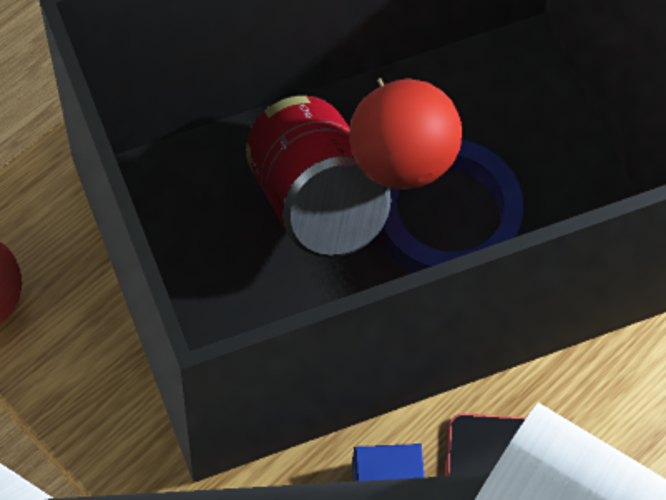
**Question:** Please tell me the depth of the can near (314,176) as seen from the camera. Measure in m. Round it. Leave out the unit.
**Answer:** 1.1

**Question:** Please tell me the depth of the surface at (409,225) as seen from the camera. Measure in m. Round it. Leave out the unit.
**Answer:** 1.2

**Question:** Please tell me the depth of the surface at (319,344) as seen from the camera. Measure in m. Round it. Leave out the unit.
**Answer:** 1.0

**Question:** Please tell me the depth of the surface at (394,366) as seen from the camera. Measure in m. Round it. Leave out the unit.
**Answer:** 1.1

**Question:** Please tell me the depth of the surface at (278,243) as seen from the camera. Measure in m. Round it. Leave out the unit.
**Answer:** 1.2

**Question:** Please tell me the depth of the surface at (512,193) as seen from the camera. Measure in m. Round it. Leave out the unit.
**Answer:** 1.2

